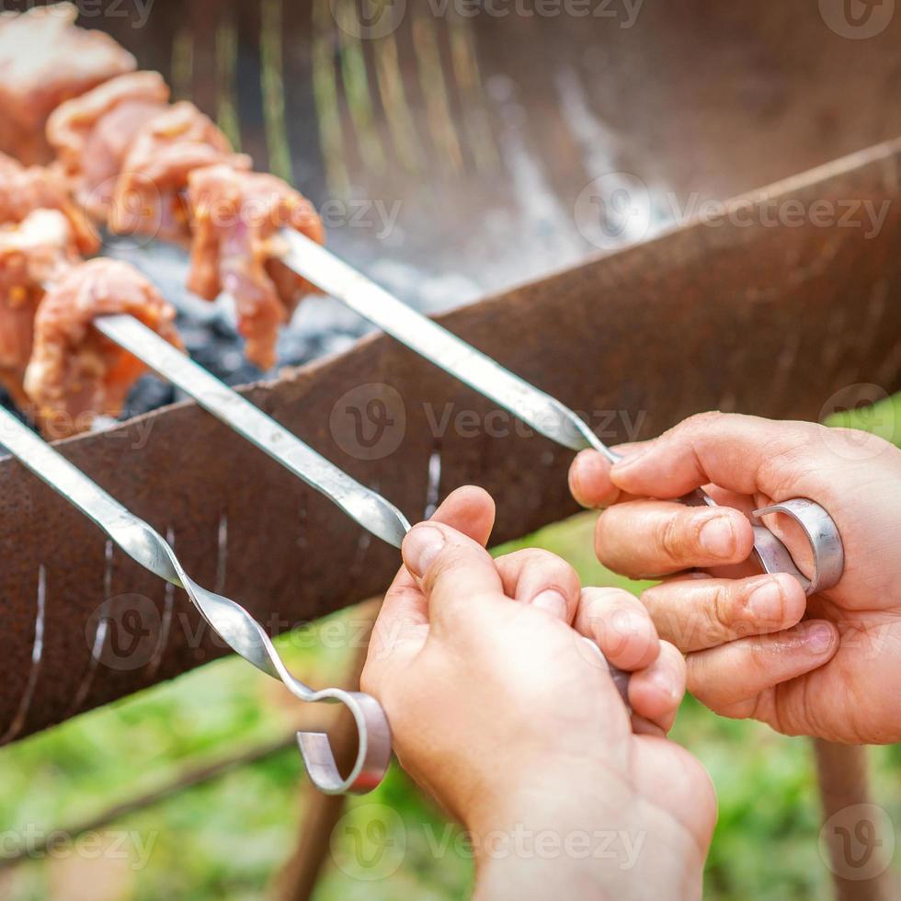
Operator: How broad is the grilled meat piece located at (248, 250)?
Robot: 2.1 inches
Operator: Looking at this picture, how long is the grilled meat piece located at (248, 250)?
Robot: 3.1 inches
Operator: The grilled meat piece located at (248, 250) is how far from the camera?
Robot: 25.0 inches
